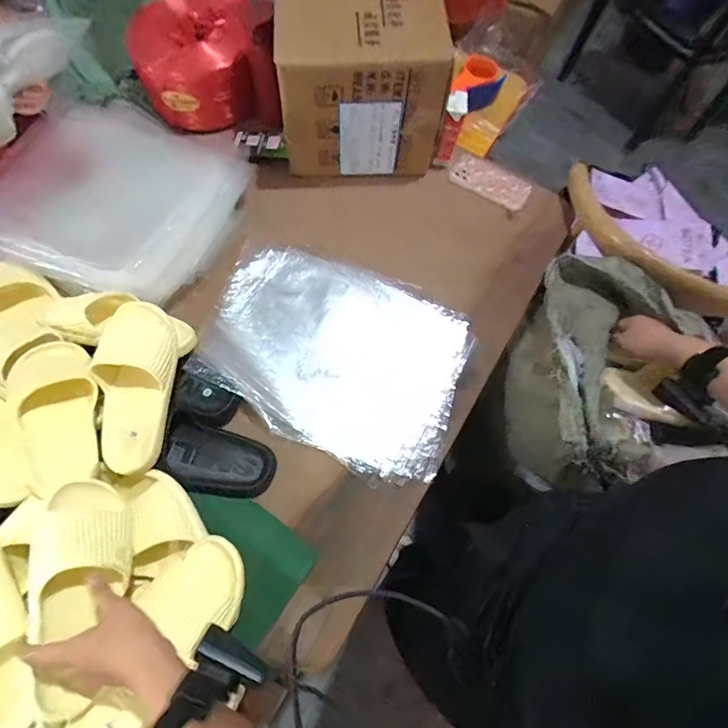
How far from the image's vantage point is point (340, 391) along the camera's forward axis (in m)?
0.72

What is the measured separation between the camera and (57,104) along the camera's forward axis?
0.79 metres

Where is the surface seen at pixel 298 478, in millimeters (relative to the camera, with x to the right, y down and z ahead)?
(-100, 176, 669)

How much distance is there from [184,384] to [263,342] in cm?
13.9

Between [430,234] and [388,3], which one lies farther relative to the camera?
[430,234]

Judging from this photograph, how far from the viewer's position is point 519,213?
2.774 ft

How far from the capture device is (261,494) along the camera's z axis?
650 millimetres

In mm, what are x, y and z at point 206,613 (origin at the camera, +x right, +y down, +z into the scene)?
(-189, 298, 523)

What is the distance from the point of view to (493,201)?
0.85 meters

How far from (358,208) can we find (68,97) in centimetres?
78.2

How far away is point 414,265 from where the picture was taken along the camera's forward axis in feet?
2.85

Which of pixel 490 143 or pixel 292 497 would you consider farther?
pixel 490 143

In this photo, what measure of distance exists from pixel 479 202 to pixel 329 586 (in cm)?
72.6

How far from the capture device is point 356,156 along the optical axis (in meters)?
0.81

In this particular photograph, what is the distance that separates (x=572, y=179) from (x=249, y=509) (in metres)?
0.83

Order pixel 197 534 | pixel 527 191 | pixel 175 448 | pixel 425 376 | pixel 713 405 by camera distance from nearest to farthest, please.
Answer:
pixel 713 405
pixel 197 534
pixel 175 448
pixel 425 376
pixel 527 191

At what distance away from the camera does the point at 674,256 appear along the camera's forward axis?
0.90m

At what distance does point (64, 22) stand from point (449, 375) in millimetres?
1208

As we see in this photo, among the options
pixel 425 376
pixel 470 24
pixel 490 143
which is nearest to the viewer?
pixel 425 376

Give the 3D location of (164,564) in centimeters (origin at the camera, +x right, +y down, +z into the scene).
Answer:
(-26.6, 26.8, 58.2)

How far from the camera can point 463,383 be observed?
0.77 meters

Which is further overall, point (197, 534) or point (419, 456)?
point (419, 456)

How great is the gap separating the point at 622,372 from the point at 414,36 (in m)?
0.69
